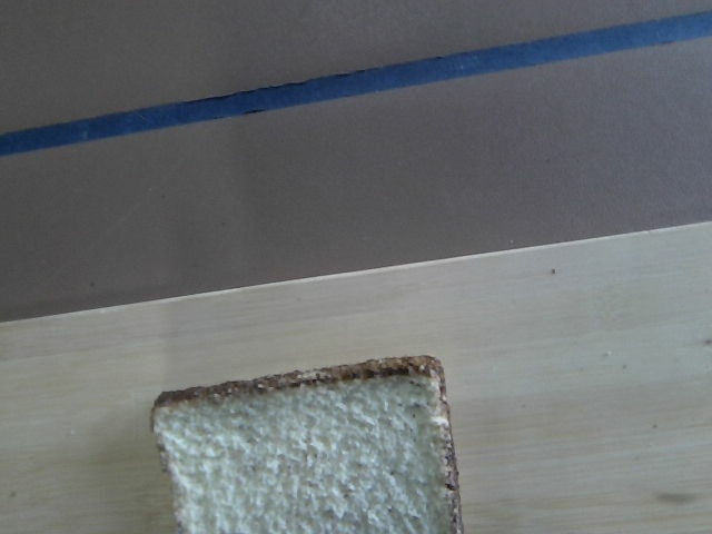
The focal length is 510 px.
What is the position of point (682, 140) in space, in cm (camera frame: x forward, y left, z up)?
(20.6, -13.0, 5.0)

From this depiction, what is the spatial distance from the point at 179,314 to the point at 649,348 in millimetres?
182

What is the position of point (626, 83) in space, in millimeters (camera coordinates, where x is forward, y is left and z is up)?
(208, -109, 73)

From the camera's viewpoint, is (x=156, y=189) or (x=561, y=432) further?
(x=156, y=189)

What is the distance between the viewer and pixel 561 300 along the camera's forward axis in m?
0.195

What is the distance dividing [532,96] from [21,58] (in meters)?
0.224

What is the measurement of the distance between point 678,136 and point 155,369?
0.230 meters

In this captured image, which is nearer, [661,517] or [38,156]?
[661,517]

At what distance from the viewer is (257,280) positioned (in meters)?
0.218

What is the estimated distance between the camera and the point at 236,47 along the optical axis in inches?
8.72

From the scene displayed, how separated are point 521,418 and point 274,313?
0.339 feet

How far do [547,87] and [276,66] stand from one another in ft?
0.373

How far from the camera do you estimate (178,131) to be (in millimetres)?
223

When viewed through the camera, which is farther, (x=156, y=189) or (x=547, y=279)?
(x=156, y=189)

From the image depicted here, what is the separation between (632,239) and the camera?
195mm

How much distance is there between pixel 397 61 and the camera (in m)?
0.216

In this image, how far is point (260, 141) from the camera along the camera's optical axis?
220mm

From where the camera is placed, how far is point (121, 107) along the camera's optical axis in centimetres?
22.5

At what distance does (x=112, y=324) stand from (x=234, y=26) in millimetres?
136

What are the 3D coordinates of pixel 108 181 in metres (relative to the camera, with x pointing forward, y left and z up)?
(0.225, 0.109, 0.037)

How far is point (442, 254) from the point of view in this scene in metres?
0.212
